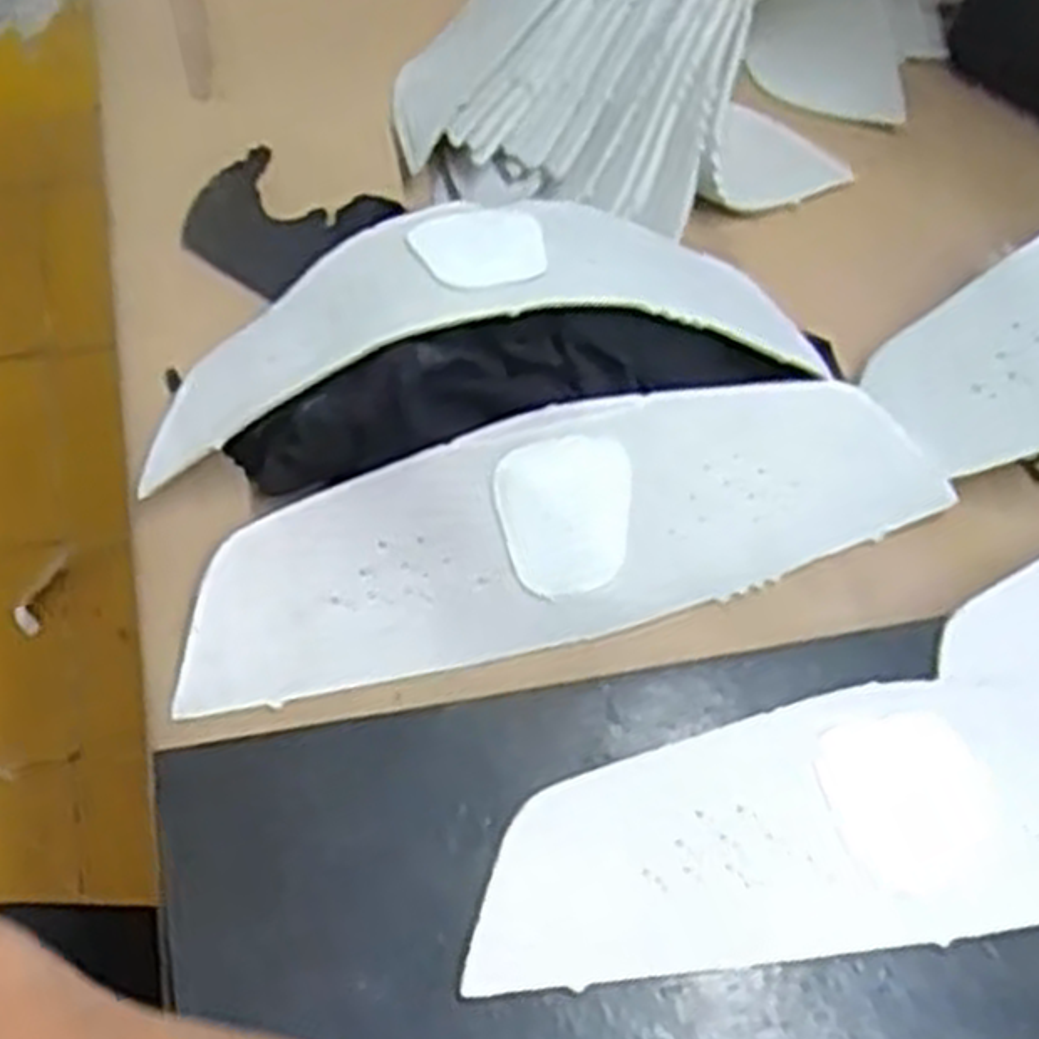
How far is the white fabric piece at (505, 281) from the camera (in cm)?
34.0
